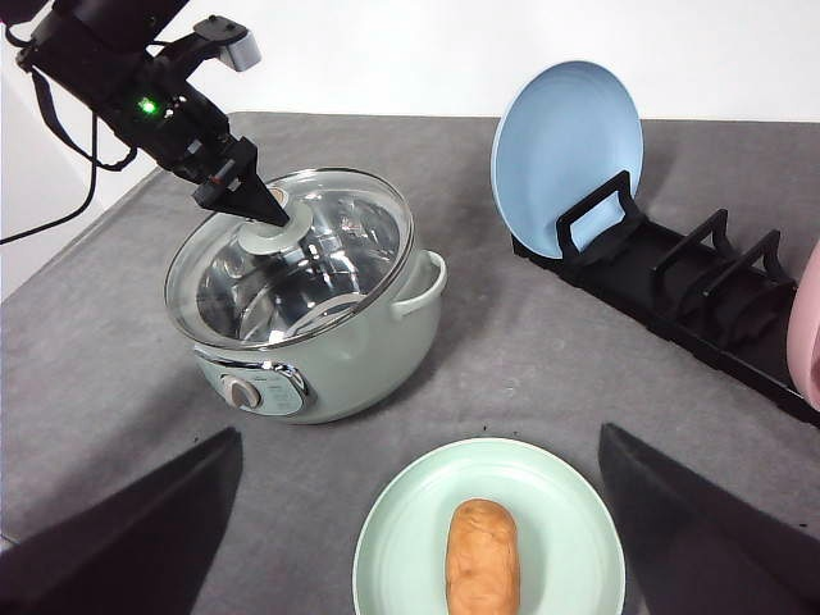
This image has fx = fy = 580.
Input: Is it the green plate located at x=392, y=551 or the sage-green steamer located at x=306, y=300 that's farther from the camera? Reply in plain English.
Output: Ranking the green plate located at x=392, y=551 and the sage-green steamer located at x=306, y=300 by depth, the farther comes out as the sage-green steamer.
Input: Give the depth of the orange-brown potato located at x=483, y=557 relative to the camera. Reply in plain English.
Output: The distance from the camera to the orange-brown potato located at x=483, y=557 comes out to 40.4 cm.
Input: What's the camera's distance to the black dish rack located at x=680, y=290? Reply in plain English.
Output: The range from the camera to the black dish rack located at x=680, y=290 is 56.9 cm.
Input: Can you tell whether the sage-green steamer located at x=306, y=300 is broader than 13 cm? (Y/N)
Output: Y.
